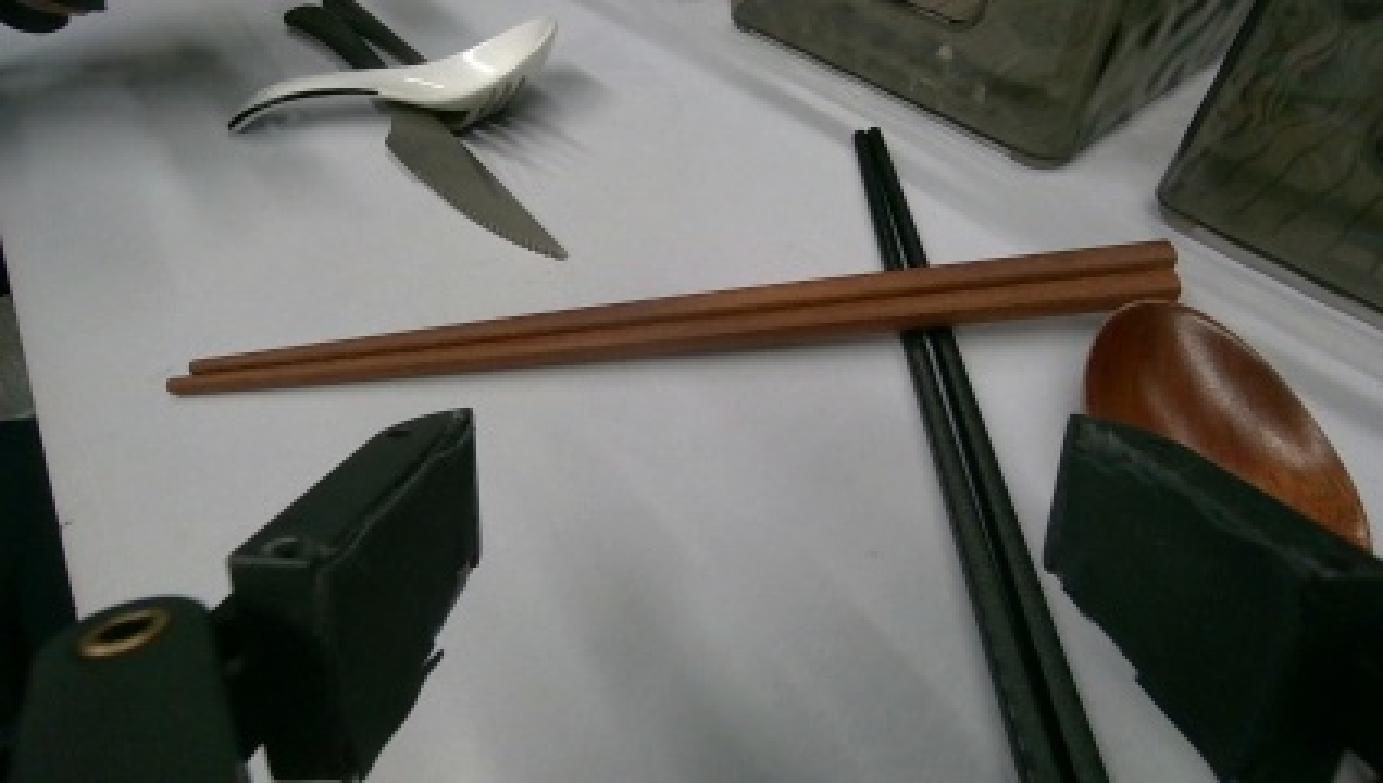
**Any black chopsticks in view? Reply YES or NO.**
YES.

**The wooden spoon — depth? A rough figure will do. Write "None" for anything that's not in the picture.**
About 13 cm.

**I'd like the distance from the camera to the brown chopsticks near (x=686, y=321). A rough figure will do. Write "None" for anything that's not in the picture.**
About 18 cm from the camera.

